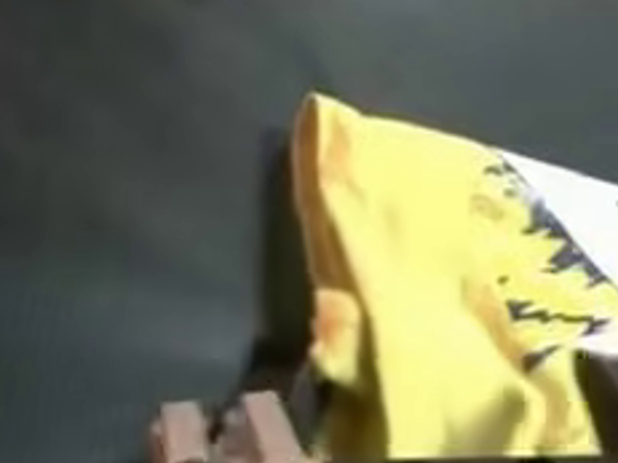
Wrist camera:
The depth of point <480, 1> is 378 millimetres.
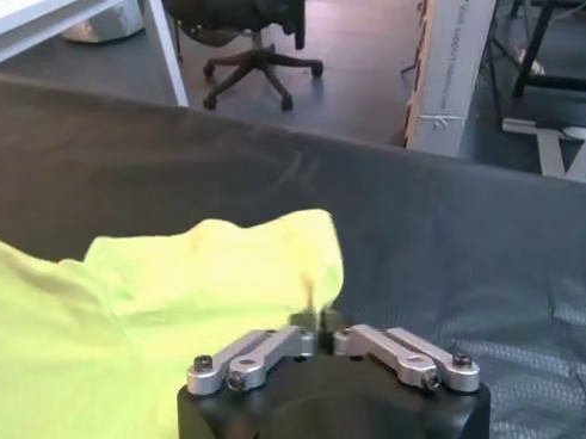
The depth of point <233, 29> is 1625 millimetres.
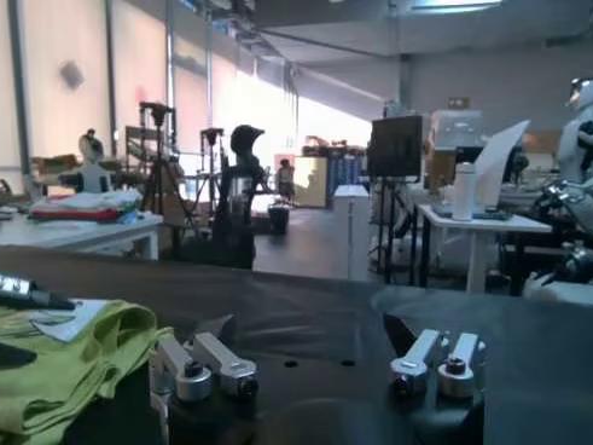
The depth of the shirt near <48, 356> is 348 millimetres.
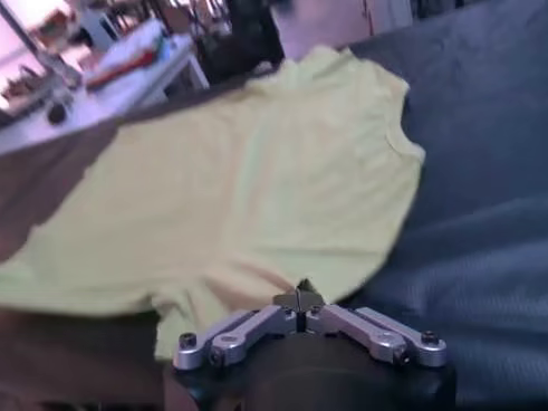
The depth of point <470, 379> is 230 millimetres.
